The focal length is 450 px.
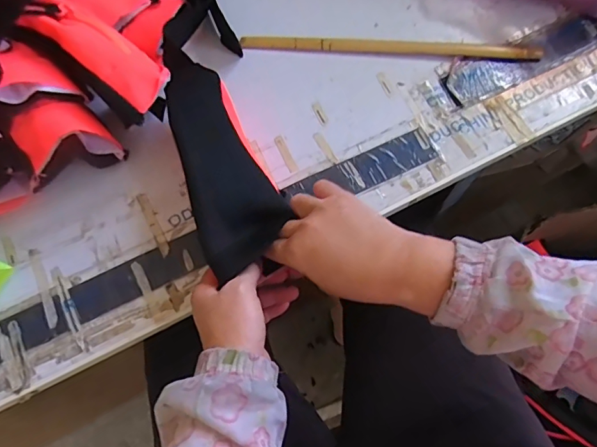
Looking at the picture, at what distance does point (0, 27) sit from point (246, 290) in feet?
0.917

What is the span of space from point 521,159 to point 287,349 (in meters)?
0.680

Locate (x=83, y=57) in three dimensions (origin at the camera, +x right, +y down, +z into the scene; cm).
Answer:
(-18.8, -14.5, 40.7)

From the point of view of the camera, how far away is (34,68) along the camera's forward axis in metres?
0.413

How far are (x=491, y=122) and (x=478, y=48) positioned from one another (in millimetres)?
92

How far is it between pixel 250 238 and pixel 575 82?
0.398 meters

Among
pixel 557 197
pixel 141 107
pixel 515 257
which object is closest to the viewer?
pixel 515 257

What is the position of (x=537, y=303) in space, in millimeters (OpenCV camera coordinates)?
(155, 52, 287)

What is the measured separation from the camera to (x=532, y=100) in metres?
0.484

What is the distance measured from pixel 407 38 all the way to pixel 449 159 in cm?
16.0

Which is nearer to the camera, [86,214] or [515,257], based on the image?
[515,257]

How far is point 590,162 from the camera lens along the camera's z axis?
106.0cm

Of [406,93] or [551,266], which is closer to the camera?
[551,266]

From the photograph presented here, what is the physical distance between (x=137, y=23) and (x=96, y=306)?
0.968 ft

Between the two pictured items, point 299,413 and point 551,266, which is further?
point 299,413

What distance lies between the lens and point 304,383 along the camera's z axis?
109.5 cm

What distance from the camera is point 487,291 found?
0.993ft

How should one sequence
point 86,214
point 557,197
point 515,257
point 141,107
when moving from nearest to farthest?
point 515,257, point 141,107, point 86,214, point 557,197

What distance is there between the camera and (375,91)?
1.643ft

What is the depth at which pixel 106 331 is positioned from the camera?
1.423ft

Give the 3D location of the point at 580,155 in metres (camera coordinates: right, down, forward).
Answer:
(0.666, -0.160, 1.048)

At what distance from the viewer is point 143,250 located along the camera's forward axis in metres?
0.455

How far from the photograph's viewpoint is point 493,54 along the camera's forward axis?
507 millimetres
